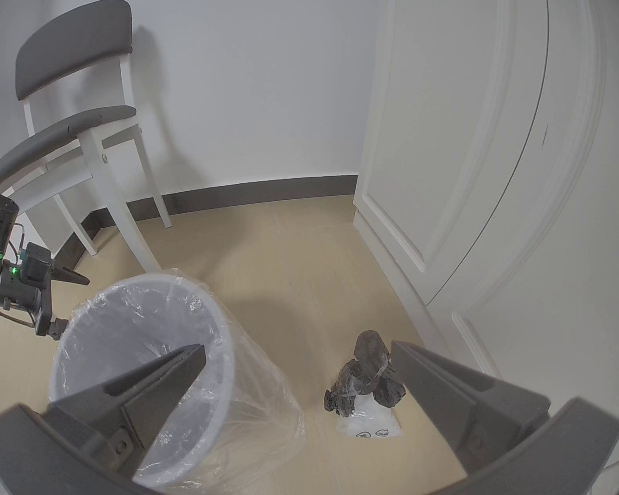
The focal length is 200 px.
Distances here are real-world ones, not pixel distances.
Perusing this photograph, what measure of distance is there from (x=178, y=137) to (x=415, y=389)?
0.80 m

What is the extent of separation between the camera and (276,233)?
2.175ft

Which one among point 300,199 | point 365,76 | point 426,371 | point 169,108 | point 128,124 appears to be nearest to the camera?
point 426,371

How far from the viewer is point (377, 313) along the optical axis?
0.46 m

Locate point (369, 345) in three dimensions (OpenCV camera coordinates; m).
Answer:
(0.085, 0.136, 0.261)

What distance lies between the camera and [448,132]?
26.1 centimetres

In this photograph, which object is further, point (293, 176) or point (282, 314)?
point (293, 176)

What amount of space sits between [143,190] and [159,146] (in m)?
0.19

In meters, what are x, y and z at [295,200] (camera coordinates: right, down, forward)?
(-0.058, -0.193, 0.823)

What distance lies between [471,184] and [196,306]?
1.301ft

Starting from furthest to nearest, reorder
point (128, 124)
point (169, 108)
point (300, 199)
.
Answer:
point (300, 199) → point (169, 108) → point (128, 124)

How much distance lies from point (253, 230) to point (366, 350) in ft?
1.73

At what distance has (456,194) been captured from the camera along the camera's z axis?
10.93 inches

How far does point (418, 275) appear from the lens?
39.6 cm

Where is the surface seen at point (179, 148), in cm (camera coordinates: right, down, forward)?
(-44.3, -34.4, 56.9)

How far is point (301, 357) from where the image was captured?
38.0cm

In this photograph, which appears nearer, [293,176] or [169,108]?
[169,108]

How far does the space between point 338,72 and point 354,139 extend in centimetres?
25.3

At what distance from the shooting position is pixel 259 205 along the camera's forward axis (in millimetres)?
787

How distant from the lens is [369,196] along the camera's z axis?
554 millimetres

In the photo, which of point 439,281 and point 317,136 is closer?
point 439,281

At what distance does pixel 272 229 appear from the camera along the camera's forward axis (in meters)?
0.68

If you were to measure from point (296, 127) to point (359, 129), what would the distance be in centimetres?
24.3
